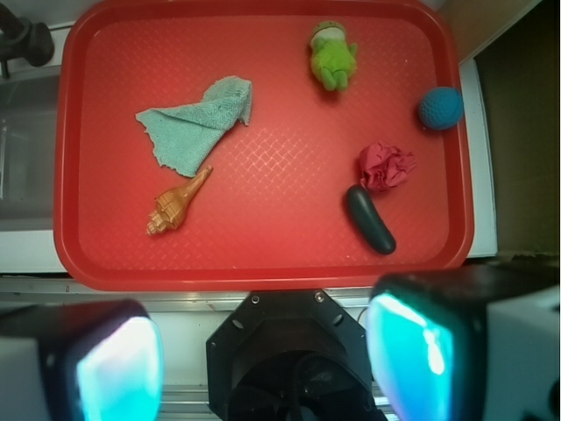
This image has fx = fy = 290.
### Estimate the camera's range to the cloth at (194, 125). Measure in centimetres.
27.9 cm

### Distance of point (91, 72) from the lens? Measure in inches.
11.2 in

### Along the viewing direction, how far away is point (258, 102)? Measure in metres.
0.288 m

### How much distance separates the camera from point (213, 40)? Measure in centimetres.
29.0 cm

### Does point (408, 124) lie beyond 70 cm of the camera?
no

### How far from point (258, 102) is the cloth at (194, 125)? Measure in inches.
2.7 in

